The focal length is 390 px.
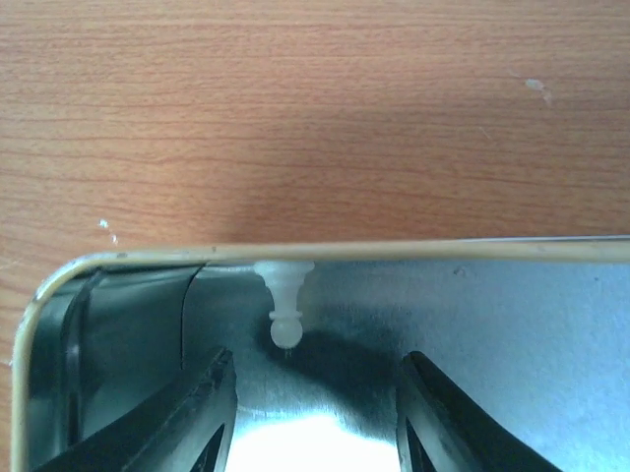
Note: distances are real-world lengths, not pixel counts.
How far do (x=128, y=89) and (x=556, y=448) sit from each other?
6.34 inches

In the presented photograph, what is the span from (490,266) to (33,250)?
0.15m

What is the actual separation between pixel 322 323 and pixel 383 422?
31 mm

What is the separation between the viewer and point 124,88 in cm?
12.7

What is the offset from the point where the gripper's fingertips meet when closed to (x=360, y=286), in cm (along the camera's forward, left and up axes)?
(1.0, -1.1, 1.8)

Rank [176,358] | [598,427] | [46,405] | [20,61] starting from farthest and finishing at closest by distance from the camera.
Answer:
[20,61] → [176,358] → [598,427] → [46,405]

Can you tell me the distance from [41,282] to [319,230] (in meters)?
0.10

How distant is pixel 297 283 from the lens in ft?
0.35

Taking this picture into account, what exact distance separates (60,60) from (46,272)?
74mm

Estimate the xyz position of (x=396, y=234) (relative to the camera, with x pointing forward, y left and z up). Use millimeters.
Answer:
(107, -23, 0)

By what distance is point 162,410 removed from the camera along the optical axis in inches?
2.39

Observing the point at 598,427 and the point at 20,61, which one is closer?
the point at 598,427

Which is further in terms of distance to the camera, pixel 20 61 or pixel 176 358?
pixel 20 61

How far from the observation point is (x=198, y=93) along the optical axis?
0.397 feet

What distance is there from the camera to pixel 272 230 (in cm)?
11.5

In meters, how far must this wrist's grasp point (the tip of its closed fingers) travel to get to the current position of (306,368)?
0.01

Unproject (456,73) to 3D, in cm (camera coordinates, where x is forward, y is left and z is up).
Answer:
(10.5, -3.9, 4.4)

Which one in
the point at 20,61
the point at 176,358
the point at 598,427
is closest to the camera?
the point at 598,427

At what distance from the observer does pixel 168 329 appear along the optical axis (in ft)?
0.37

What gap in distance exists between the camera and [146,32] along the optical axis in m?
0.13

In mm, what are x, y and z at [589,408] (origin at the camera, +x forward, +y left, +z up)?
(92, -67, -42)

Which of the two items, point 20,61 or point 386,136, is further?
point 20,61

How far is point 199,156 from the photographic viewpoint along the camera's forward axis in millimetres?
120

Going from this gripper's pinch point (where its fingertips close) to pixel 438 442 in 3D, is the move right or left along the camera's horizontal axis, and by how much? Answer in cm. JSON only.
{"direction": "right", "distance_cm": 2.0}

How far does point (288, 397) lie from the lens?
109 mm

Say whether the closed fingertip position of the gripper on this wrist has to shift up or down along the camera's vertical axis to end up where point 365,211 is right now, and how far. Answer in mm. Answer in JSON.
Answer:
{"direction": "up", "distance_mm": 39}

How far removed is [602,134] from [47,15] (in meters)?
0.18
